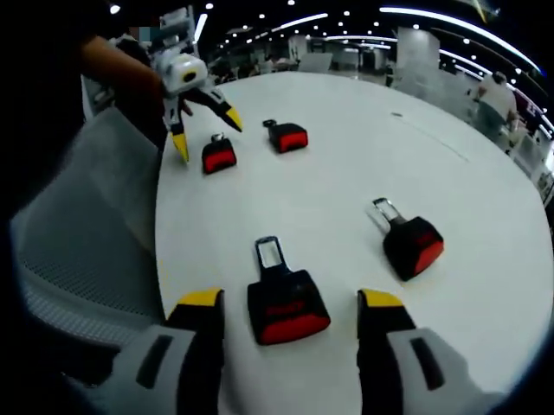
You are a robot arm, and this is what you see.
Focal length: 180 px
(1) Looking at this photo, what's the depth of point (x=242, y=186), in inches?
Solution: 8.8 in.
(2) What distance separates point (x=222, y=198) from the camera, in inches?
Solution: 8.4 in.
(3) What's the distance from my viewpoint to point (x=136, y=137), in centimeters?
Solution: 27.8 cm.
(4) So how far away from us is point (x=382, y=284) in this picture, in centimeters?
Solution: 12.6 cm.
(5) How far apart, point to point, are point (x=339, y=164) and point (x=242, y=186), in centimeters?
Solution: 13.4 cm.
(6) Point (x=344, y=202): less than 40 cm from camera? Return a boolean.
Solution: True
